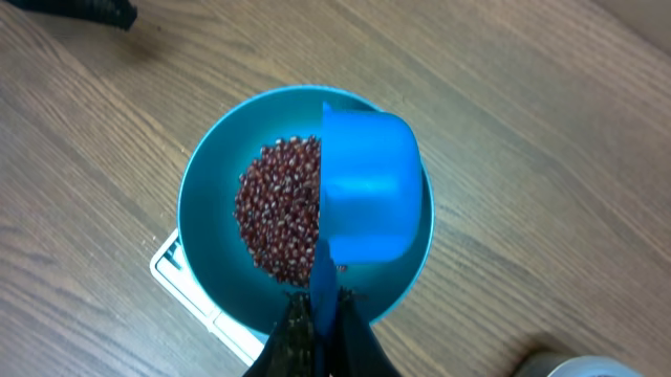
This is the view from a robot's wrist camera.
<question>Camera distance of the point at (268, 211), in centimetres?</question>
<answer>About 27.3 cm</answer>
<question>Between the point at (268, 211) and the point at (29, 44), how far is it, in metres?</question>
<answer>About 0.315 m</answer>
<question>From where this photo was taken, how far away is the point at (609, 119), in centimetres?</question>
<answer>About 32.5 cm</answer>
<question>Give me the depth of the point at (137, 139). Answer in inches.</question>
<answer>About 13.1 in</answer>
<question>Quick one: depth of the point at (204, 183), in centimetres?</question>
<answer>About 24.4 cm</answer>
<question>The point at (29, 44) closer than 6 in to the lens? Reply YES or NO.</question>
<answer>NO</answer>
